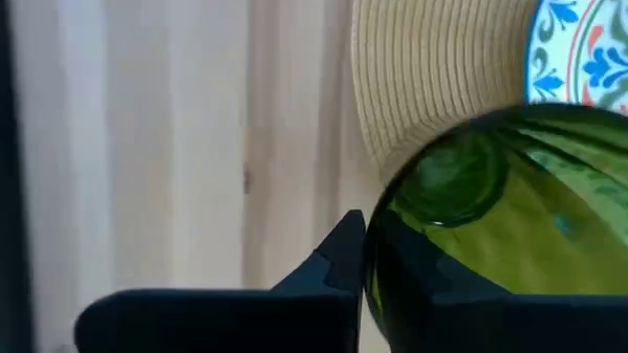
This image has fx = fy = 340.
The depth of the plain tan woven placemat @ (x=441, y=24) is 18.5 cm.
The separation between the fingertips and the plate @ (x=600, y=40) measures 16.9 cm.
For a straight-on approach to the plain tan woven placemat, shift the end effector 4.6 cm right and 6.6 cm up.
